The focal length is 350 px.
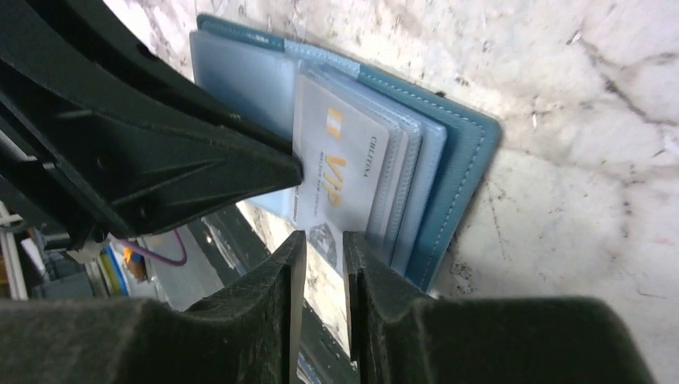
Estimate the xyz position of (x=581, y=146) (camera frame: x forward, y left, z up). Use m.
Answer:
(0.089, -0.062, 0.012)

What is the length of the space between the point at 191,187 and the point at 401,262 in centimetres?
9.7

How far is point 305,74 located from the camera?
146 mm

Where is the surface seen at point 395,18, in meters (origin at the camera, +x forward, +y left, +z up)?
(0.120, -0.019, 0.061)

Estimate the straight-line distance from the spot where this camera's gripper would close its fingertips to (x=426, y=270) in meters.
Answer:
0.044

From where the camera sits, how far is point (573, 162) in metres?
0.091

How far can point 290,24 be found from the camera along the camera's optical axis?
0.164 meters

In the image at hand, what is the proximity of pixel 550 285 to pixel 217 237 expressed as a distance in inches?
11.68

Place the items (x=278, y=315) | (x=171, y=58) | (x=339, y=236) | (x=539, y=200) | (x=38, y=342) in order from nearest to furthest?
(x=38, y=342), (x=278, y=315), (x=539, y=200), (x=339, y=236), (x=171, y=58)

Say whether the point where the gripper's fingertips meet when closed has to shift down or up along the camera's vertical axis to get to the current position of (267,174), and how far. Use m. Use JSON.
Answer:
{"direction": "up", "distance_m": 0.028}

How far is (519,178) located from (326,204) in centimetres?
8.3

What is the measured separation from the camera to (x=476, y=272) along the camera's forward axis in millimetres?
124

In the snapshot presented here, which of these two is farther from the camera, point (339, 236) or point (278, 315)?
point (339, 236)

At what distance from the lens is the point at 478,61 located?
10.3 centimetres

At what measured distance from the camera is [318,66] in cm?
14.8

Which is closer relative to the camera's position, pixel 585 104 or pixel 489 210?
pixel 585 104

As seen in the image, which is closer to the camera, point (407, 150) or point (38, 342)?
point (38, 342)

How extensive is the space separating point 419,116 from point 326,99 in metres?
0.041

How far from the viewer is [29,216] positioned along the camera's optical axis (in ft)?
0.425

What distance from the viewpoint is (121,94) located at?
0.121m

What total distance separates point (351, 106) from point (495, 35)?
52mm

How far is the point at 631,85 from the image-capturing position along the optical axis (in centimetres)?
7.8

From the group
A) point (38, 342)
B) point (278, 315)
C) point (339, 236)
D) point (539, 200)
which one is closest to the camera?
point (38, 342)

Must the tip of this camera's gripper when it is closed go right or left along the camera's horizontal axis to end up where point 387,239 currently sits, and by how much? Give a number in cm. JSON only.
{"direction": "right", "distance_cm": 2.5}

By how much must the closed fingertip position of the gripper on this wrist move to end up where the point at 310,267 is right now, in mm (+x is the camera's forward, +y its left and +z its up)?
(68, 13, -28)

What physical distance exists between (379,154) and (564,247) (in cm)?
6.4

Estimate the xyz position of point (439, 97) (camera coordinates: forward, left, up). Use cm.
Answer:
(11.3, -3.2, 3.2)
